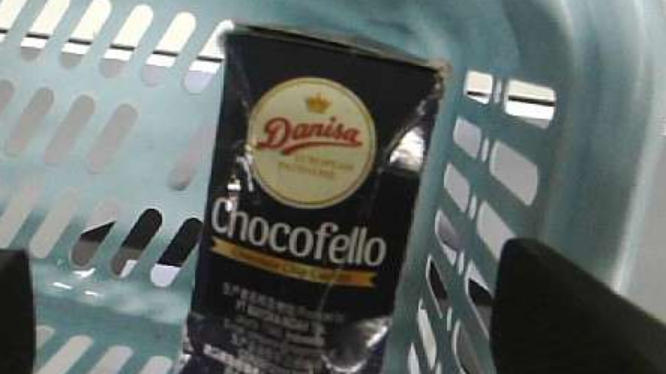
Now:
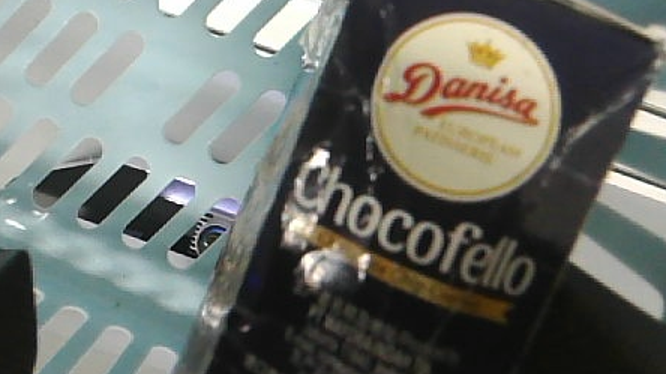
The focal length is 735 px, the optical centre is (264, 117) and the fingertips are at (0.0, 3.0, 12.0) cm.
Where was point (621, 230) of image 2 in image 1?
[499, 192]
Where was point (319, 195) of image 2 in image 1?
[228, 222]
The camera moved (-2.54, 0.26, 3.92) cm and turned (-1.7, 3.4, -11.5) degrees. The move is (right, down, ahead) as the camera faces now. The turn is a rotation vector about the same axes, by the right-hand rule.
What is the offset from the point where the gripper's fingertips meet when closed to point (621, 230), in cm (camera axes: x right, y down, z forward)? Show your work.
Match in image 1: (499, 192)
Lens distortion: small
Corrected for the turn = (499, 192) rotated by (1.7, -3.4, 11.5) degrees = (434, 209)
Parallax in x = 434 - 621 = -187 px
Pixels from centre = 434 - 264 = 170 px
Depth = (focal length * move right - pixels from centre * move ahead) / parallax = (735 * (-2.54) - 170 * 3.92) / (-187) = (-1866.9 - 666.4) / (-187) = -2533.3 / (-187) = 13.5 cm
Right of the camera = (x - centre x) * depth / focal length = (621 - 264) * 13.5 / 735 = 6.6 cm
Down from the camera = (y - centre y) * depth / focal length = (230 - 117) * 13.5 / 735 = 2.1 cm
Offset = (right, down, depth) - fingertips = (6.6, 2.1, 13.5) - (0.0, 3.0, 12.0) = (6.6, -0.9, 1.5) cm
If I closed now, would that point be between the fingertips? no
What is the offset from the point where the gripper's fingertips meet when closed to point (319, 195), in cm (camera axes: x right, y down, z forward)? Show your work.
Match in image 1: (228, 222)
Lens distortion: small
Corrected for the turn = (228, 222) rotated by (1.7, -3.4, 11.5) degrees = (166, 187)
Parallax in x = 166 - 319 = -153 px
Pixels from centre = 166 - 264 = -98 px
Depth = (focal length * move right - pixels from centre * move ahead) / parallax = (735 * (-2.54) - (-98) * 3.92) / (-153) = (-1866.9 - (-384.16)) / (-153) = -1482.74 / (-153) = 9.7 cm
Right of the camera = (x - centre x) * depth / focal length = (319 - 264) * 9.7 / 735 = 0.7 cm
Down from the camera = (y - centre y) * depth / focal length = (195 - 117) * 9.7 / 735 = 1.0 cm
Offset = (right, down, depth) - fingertips = (0.7, 1.0, 9.7) - (0.0, 3.0, 12.0) = (0.7, -2.0, -2.3) cm
If I closed now, would that point be between the fingertips? no
